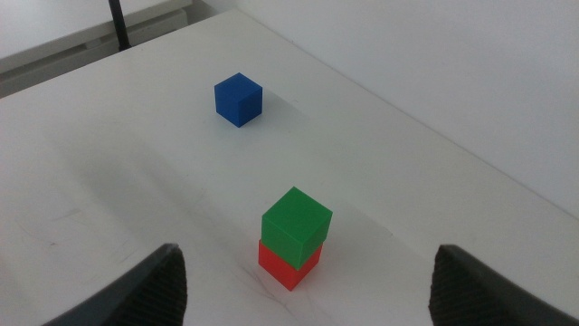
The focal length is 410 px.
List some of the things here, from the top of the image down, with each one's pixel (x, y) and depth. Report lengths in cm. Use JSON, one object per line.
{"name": "blue cube", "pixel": [238, 99], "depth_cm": 57.3}
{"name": "green cube", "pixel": [297, 225], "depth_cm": 38.0}
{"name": "red cube", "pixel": [289, 277], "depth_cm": 42.4}

